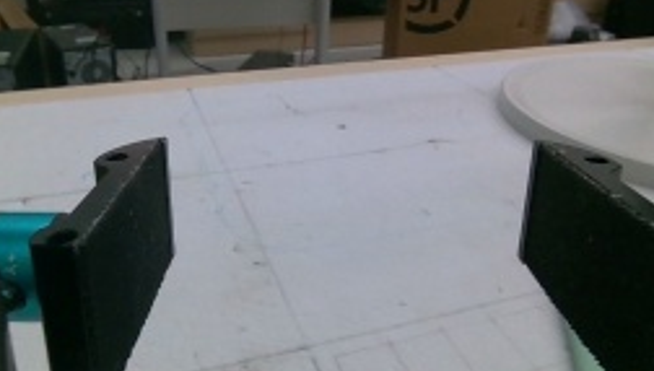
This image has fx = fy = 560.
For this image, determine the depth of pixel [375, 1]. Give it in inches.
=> 105.9
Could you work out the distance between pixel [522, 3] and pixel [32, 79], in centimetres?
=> 150.6
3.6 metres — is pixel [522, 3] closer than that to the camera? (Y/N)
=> Y.
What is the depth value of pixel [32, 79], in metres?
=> 1.387
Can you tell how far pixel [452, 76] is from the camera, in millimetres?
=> 431
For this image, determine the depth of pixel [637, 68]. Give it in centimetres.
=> 42.5
